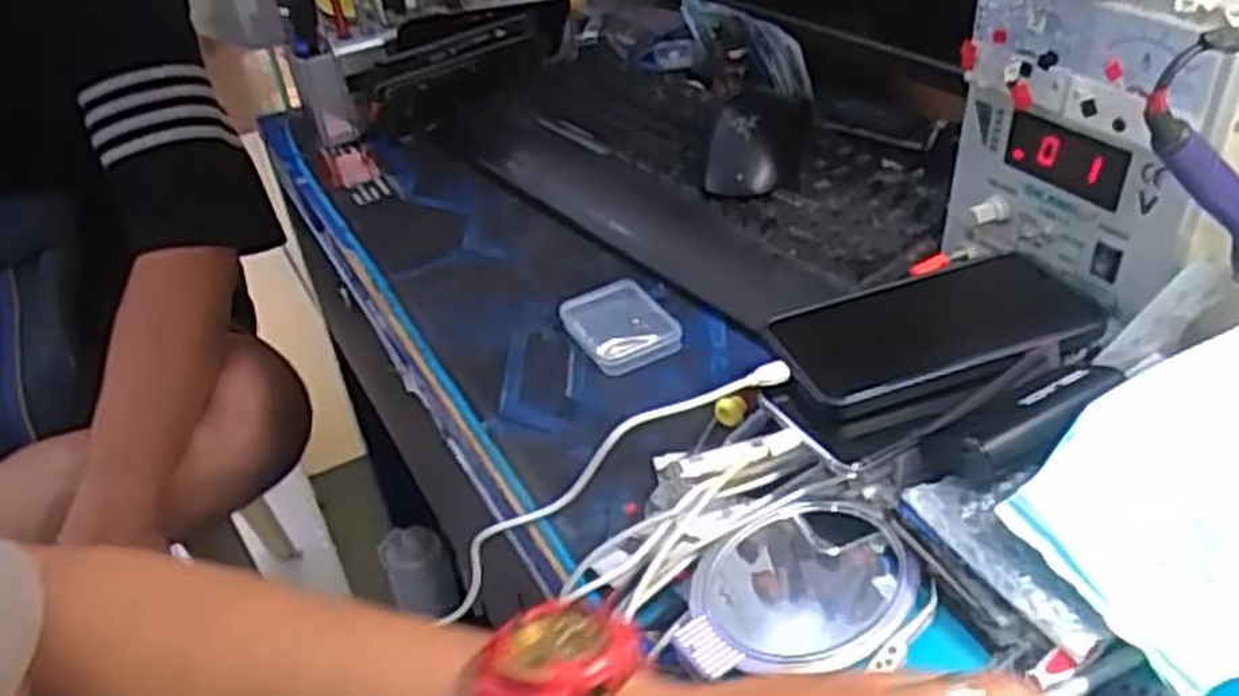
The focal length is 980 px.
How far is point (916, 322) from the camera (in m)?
0.497
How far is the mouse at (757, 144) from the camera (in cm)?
69.3
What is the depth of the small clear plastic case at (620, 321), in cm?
60.5
